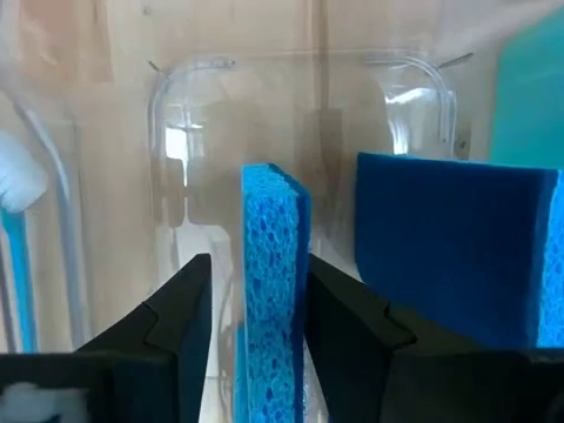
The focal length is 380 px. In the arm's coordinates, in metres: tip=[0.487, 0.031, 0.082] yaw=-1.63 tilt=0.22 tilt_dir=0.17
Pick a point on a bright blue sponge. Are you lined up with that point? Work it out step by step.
Bright blue sponge: at (272, 282)
Going straight down, the gripper lands at: (263, 274)
Error right in the image ≈ 0.001 m
Error up in the image ≈ 0.005 m, ignoring height (the point only appears below the landing spot because of the viewpoint)
Image right, in the arm's axes = (cos(yaw), sin(yaw)) = (cos(-1.63), sin(-1.63)) = (-0.059, -0.998)
Image up, in the arm's axes = (-sin(yaw), cos(yaw)) = (0.998, -0.059)
Move = error right × image right + error up × image up = 0.001 × (-0.059, -0.998) + 0.005 × (0.998, -0.059) = (0.005, -0.001) m
Goal = tip + move = (0.487, 0.031) + (0.005, -0.001) = (0.492, 0.030) m
Length of the move = √(0.005² + (-0.001)²) = 0.005 m
Lined up (within 0.02 m)? 0.005 < 0.02, so yes
